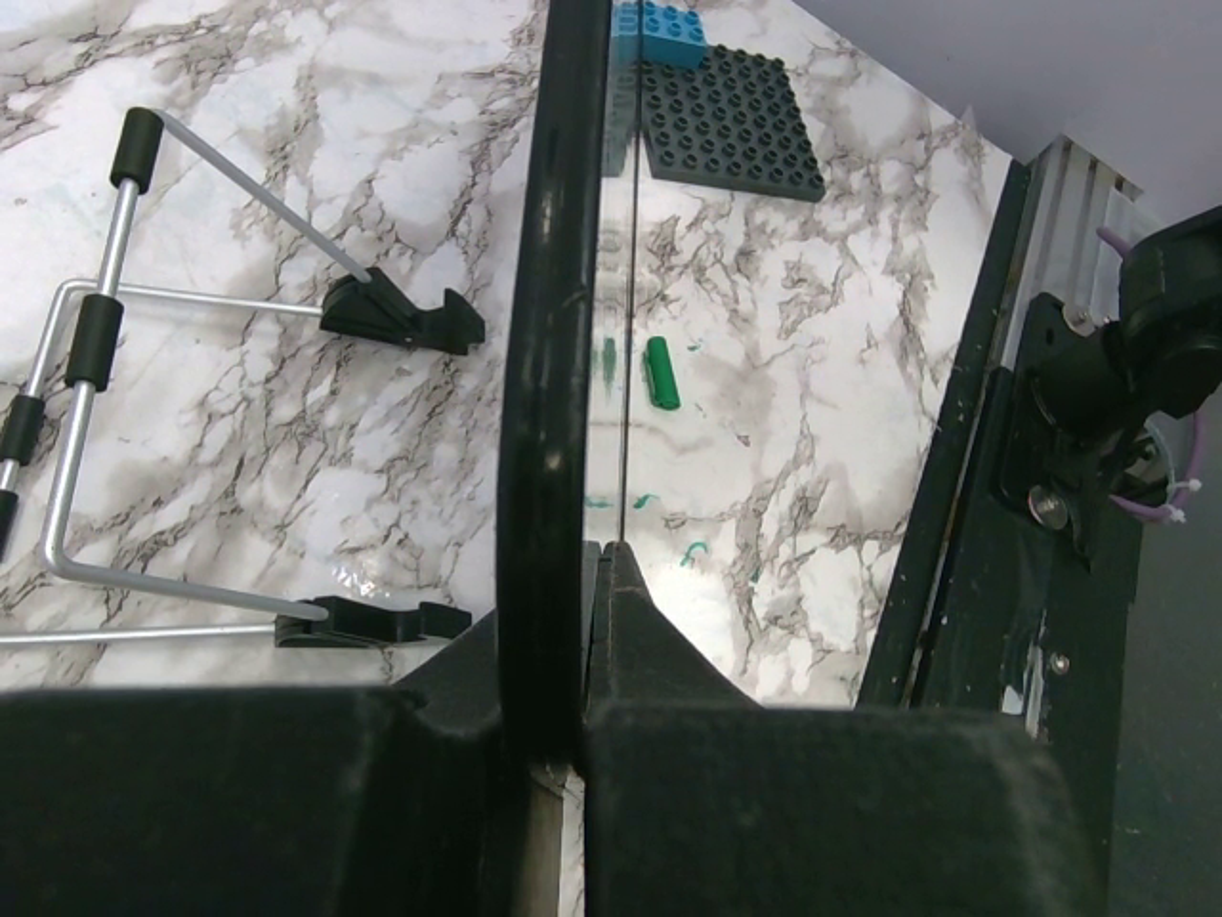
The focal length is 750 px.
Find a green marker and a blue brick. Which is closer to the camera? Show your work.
Green marker: pixel (663, 390), depth ≈ 39.8 cm
Blue brick: pixel (673, 29), depth ≈ 49.1 cm
Comparison: 39.8 < 49.1
Answer: green marker
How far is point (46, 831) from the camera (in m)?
0.03
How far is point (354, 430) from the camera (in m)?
0.34
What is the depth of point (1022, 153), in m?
0.68
